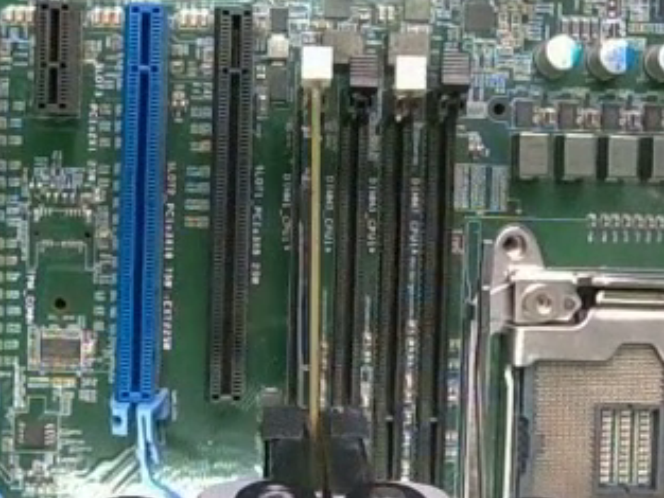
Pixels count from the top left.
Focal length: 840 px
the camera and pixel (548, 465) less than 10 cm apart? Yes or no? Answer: No
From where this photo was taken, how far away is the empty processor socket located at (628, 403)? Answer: Around 20.6 cm
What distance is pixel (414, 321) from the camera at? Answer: Around 20.1 cm
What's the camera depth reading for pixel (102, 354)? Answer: Around 19.7 cm
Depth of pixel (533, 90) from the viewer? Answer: Around 20.0 cm
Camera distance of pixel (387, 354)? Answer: Around 20.1 cm
